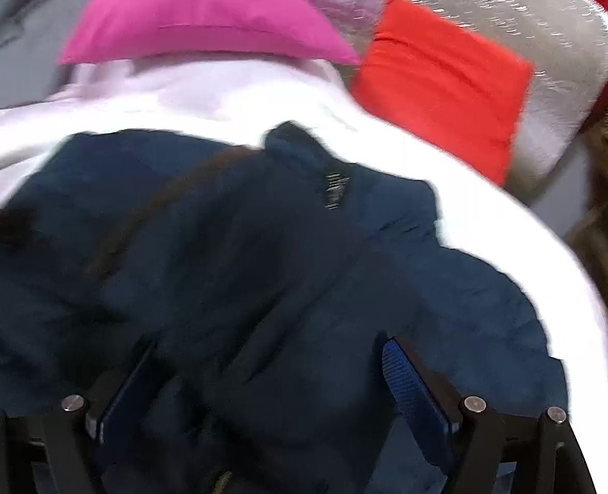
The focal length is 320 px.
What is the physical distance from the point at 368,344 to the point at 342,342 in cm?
1.3

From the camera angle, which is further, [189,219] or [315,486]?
[189,219]

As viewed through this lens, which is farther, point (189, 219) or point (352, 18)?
point (352, 18)

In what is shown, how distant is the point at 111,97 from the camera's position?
0.37 m

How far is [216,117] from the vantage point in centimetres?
39.1

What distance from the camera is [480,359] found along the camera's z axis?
0.20 meters

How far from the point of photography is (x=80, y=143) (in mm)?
205

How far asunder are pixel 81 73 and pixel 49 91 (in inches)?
2.99

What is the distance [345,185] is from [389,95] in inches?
17.01

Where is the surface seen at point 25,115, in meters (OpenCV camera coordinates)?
(-0.377, -0.186, 0.284)

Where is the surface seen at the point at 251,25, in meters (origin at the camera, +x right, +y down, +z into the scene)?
(-0.058, -0.276, 0.323)

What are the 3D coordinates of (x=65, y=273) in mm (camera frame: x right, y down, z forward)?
(-121, 14, 130)

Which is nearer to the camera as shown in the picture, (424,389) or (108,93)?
(424,389)

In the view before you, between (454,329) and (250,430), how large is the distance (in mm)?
165

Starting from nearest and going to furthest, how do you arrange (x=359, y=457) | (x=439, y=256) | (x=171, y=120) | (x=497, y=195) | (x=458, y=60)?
(x=359, y=457) → (x=439, y=256) → (x=171, y=120) → (x=497, y=195) → (x=458, y=60)

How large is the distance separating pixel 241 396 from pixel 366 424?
2.08 inches

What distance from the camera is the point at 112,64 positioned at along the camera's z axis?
37.8 centimetres

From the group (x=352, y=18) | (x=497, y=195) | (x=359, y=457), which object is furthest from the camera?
(x=352, y=18)

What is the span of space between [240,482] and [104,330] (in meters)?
0.09

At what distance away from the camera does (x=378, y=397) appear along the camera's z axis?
0.12m

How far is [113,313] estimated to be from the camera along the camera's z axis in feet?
0.41

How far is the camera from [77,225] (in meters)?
0.15

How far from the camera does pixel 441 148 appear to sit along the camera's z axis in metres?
0.55
